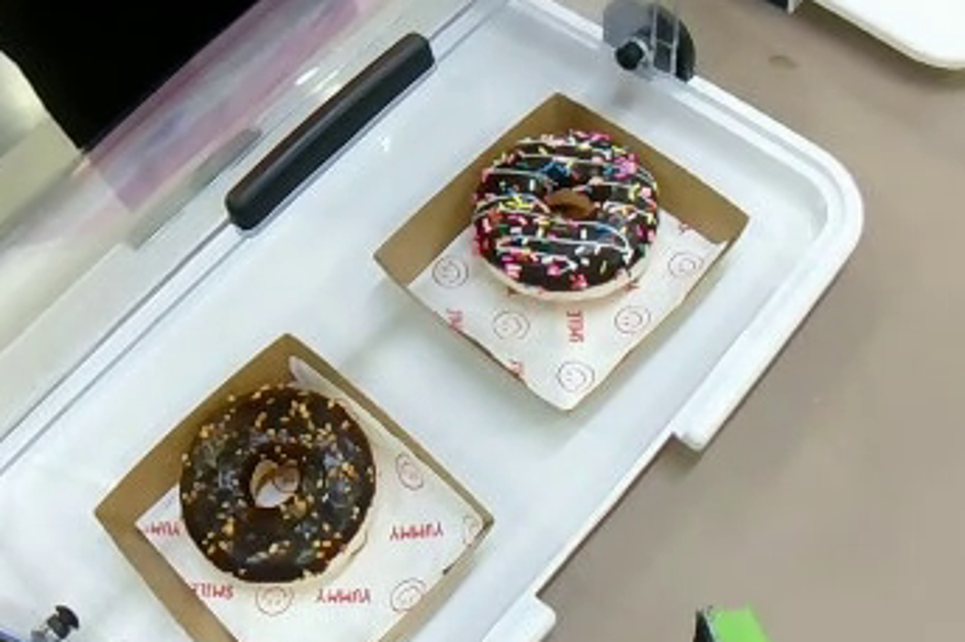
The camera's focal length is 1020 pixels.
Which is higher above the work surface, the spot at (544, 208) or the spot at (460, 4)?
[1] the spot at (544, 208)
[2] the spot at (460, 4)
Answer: 2
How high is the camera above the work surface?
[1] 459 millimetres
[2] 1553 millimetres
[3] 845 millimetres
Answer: 1
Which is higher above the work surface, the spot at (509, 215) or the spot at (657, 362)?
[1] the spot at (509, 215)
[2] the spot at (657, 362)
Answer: 1
